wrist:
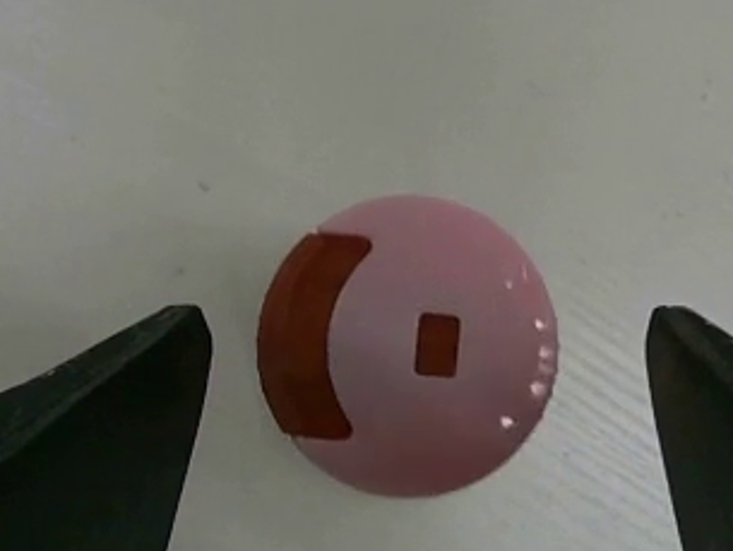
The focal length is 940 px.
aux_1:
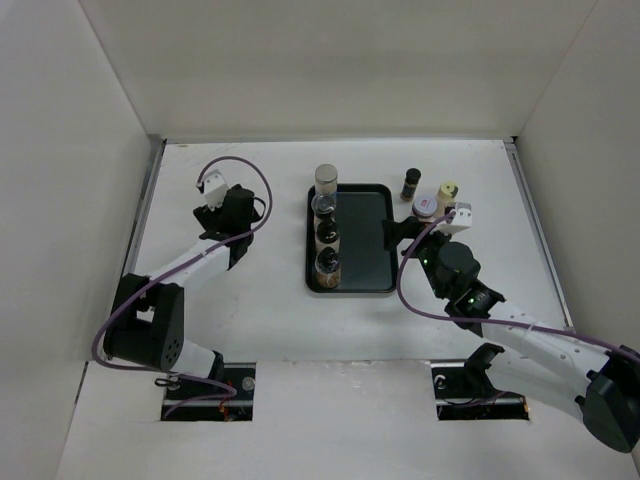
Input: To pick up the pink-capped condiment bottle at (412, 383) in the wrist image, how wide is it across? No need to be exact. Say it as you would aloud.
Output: Forty-six millimetres
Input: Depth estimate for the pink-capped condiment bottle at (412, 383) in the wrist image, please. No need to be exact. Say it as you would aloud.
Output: One hundred forty-two millimetres
